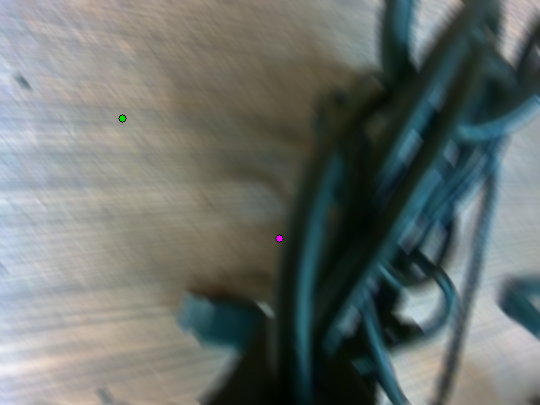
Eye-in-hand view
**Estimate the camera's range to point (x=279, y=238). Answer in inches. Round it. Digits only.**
7

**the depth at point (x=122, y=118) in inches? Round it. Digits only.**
5

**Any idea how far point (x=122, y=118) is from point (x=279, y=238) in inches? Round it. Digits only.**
3

